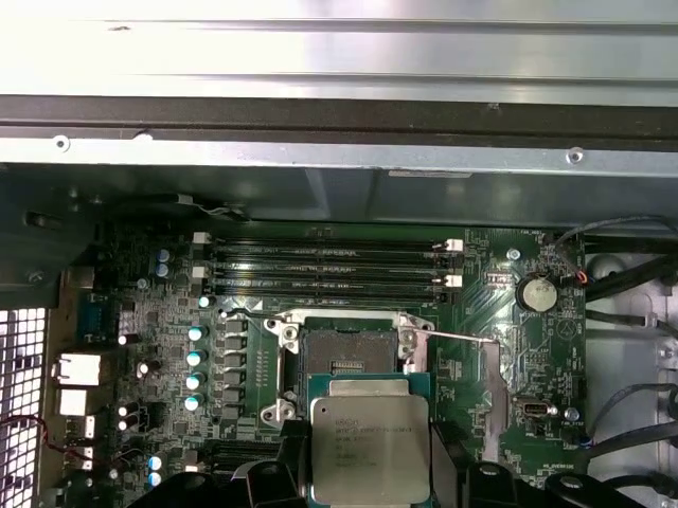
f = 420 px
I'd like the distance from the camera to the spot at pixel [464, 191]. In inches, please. Around 7 in.
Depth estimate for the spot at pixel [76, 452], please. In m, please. It's 0.24 m away.
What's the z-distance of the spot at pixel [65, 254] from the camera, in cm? The depth is 21 cm.
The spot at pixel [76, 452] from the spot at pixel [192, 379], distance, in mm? Just about 77 mm.
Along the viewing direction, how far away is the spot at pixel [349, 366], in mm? The depth is 251 mm.
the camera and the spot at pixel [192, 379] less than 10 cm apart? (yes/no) no
